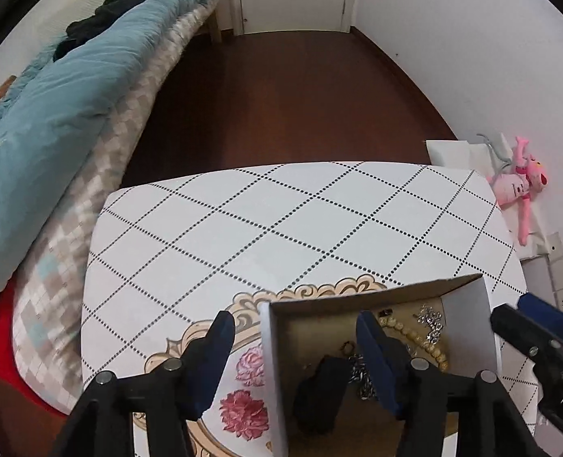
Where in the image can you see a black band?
[319,395]

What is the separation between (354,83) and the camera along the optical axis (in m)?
1.132

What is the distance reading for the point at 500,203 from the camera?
21.13 inches

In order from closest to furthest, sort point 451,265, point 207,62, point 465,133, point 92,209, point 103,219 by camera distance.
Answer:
point 451,265, point 103,219, point 92,209, point 465,133, point 207,62

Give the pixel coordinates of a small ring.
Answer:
[348,347]

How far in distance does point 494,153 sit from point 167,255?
0.927 meters

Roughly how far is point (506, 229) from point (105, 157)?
2.035ft

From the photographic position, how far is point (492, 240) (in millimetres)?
237

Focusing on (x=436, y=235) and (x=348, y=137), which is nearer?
(x=436, y=235)

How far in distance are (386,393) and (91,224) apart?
38.4 cm

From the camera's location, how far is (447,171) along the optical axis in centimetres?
28.6

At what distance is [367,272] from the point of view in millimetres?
226

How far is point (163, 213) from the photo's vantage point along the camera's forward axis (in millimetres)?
263

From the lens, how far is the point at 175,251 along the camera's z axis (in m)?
0.241

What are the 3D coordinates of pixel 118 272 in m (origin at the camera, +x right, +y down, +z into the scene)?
(-0.182, 0.045, 0.231)

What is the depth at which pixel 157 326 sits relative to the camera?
0.676 ft

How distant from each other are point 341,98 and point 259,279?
1.114 meters

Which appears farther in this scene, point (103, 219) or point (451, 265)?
point (103, 219)

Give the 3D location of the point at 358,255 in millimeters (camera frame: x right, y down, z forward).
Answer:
(75, 26, 235)
